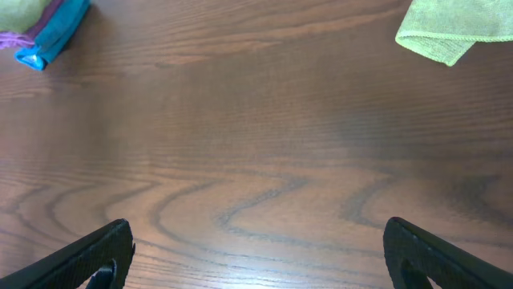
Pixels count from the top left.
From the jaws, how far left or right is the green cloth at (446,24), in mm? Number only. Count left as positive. -194
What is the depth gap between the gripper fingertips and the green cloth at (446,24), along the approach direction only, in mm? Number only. 218
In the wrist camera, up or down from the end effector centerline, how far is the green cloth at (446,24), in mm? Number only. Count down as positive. -72
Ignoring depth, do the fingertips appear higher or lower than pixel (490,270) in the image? higher
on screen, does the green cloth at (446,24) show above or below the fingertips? above
